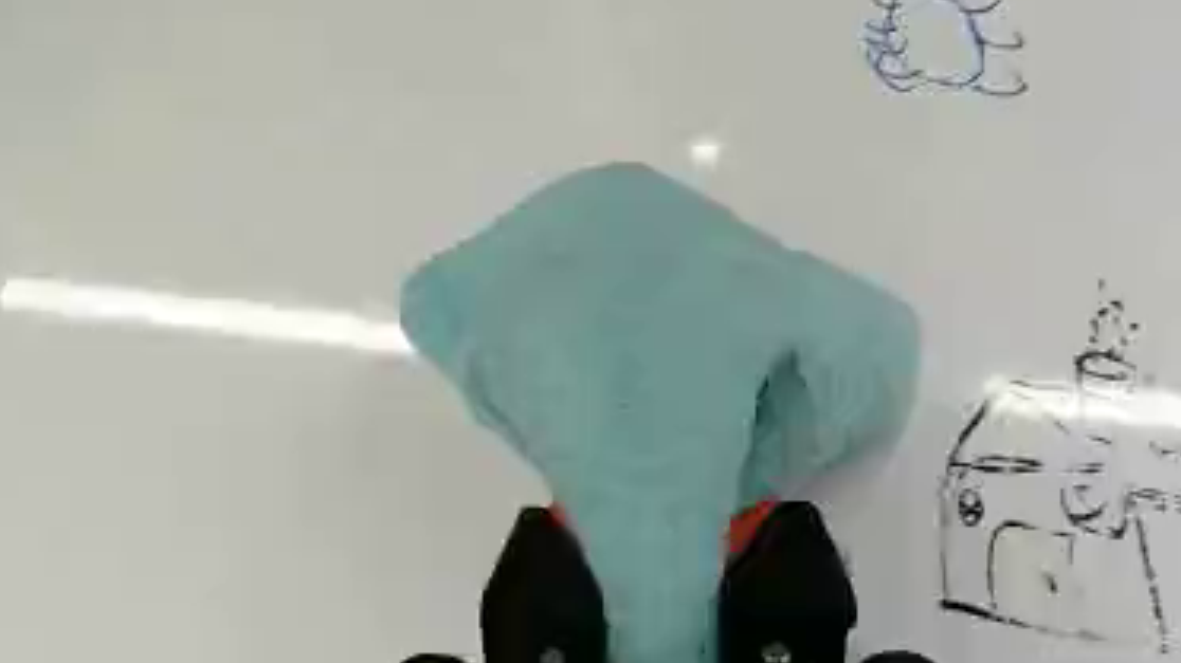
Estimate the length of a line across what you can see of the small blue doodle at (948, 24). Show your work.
Real span ~ 7.1 cm
Opposite edges: (865, 21), (1011, 27)
Span in pixels = sqrt((1011 - 865)**2 + (27 - 21)**2) = 146 px
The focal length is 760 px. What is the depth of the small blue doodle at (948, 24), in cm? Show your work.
Depth = focal length * real span / span in pixels = 760 * 7.1 / 146 = 37.0 cm
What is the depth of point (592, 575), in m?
0.14
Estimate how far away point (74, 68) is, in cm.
38.8
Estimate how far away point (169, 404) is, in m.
0.30
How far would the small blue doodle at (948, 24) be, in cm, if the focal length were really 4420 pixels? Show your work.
Depth = focal length * real span / span in pixels = 4420 * 7.1 / 146 = 214.9 cm
